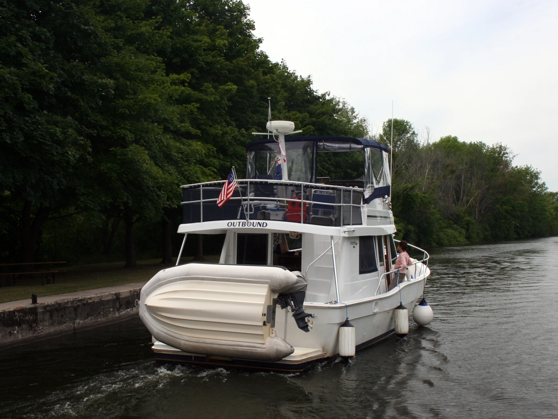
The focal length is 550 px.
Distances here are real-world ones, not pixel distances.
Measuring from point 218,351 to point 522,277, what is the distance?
67.0 ft

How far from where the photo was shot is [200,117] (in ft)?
81.4

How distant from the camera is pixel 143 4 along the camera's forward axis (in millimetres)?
22876

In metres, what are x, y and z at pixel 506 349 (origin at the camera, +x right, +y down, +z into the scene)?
(4.96, 3.06, 11.81)

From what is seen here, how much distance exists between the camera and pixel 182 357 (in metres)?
9.54

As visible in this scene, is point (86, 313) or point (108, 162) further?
point (108, 162)

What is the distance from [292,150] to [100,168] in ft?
26.2

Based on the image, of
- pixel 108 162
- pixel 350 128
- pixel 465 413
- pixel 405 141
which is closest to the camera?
pixel 465 413

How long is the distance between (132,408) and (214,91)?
64.6 feet

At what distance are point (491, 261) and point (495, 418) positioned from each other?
1103 inches

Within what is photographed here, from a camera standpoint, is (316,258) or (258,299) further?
(316,258)

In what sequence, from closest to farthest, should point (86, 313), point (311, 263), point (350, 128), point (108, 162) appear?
1. point (311, 263)
2. point (86, 313)
3. point (108, 162)
4. point (350, 128)

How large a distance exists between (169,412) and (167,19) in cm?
2285

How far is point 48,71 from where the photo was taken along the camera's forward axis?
15060 mm

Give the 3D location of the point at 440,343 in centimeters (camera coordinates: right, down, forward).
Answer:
(369, 308, 1241)

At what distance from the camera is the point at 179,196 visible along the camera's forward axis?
20929mm

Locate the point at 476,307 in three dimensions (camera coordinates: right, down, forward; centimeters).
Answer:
(630, 313, 1726)

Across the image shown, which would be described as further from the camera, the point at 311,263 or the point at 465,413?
the point at 311,263

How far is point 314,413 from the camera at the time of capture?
312 inches

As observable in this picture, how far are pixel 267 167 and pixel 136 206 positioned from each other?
809 centimetres

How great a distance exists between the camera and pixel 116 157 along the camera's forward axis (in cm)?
1829

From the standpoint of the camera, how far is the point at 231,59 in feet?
101

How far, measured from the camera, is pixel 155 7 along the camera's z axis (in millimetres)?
26084
